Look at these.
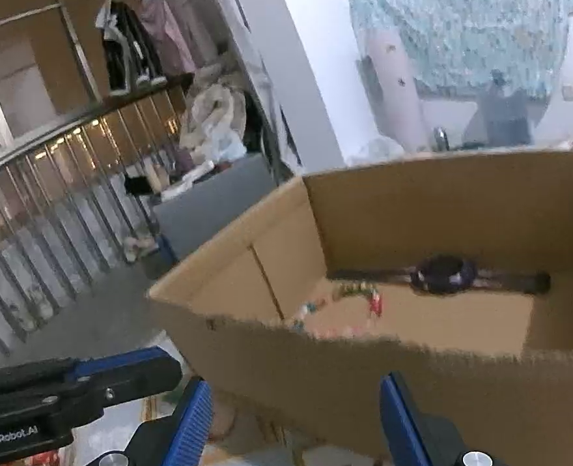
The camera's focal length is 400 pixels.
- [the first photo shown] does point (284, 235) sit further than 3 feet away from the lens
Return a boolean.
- False
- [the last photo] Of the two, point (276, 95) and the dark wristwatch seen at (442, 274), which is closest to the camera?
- The dark wristwatch seen at (442, 274).
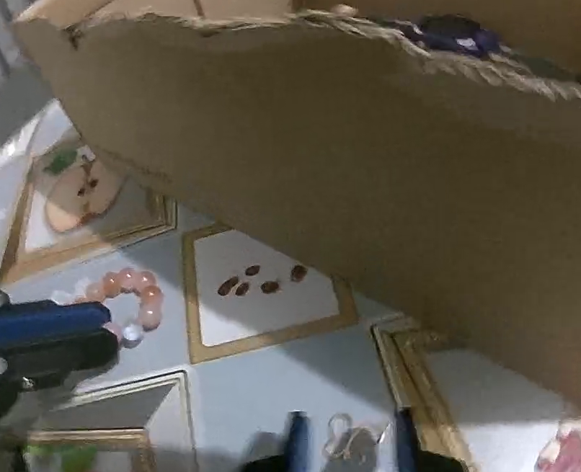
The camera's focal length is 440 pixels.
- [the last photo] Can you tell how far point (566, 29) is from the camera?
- Approximately 0.7 feet.
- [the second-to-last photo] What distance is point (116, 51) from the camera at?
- Approximately 7.4 feet.
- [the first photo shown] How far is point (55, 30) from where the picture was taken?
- Approximately 7.6 feet.
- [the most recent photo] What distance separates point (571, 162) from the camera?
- Approximately 0.2 feet.
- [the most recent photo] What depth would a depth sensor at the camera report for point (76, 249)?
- Approximately 0.7 feet.
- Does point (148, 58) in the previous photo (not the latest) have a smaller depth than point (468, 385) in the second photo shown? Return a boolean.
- False
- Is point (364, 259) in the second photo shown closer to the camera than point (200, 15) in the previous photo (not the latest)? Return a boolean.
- True
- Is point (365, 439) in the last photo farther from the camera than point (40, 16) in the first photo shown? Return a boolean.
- False
